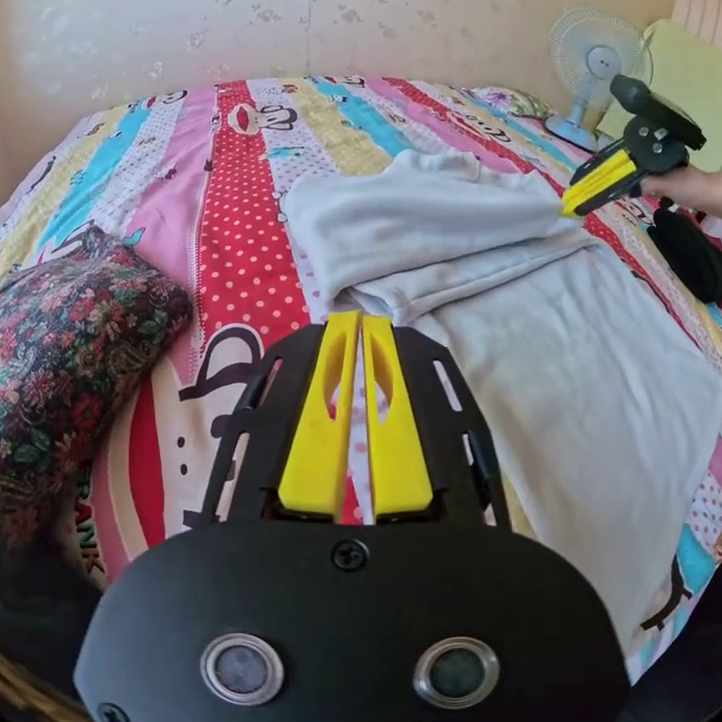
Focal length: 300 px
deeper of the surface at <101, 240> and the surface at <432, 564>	the surface at <101, 240>
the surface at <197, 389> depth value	10.2in
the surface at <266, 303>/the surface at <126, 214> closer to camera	the surface at <266, 303>
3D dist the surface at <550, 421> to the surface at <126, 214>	26.1in
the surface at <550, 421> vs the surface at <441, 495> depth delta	7.9in
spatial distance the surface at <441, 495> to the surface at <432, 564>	0.7in
